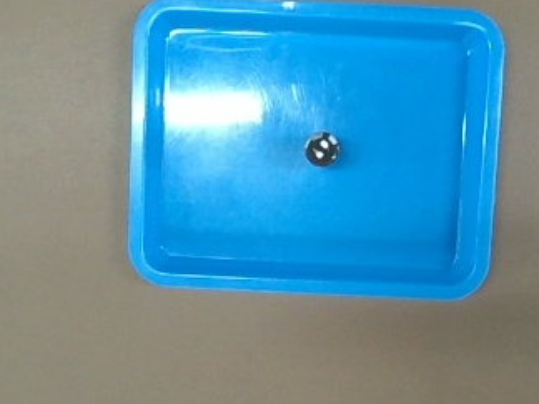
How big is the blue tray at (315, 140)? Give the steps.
Physical span ≈ 33.3 cm
Opposite edges: (132, 139), (496, 156)
Span in pixels = √((496 - 132)² + (156 - 139)²) = 364 px
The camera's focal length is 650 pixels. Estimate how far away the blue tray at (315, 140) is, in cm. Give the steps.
Depth = focal length × physical span / span in pixels = 650 × 33.3 / 364 = 59.5 cm
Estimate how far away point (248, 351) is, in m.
0.630
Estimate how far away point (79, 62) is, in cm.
60.4
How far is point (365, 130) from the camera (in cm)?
61.1
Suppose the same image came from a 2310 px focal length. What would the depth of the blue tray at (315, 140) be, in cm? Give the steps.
Depth = focal length × physical span / span in pixels = 2310 × 33.3 / 364 = 211.3 cm
